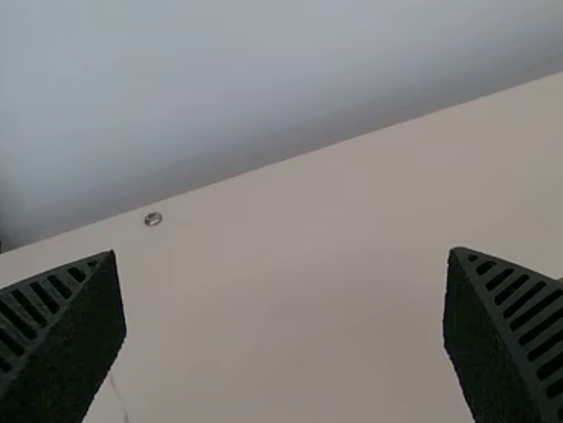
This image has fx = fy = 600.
I'm trying to tell which is farther from the camera, the point at (344, 38) or the point at (464, 304). -> point at (344, 38)
How far does the camera sit from the point at (263, 271) (centimeters)? -> 40.3
Seen from the camera, which is farther off, the point at (102, 43) or the point at (490, 54)? -> point at (490, 54)
Guess how far the point at (11, 391) is from the lens. Measure in centimeters. -> 9.1
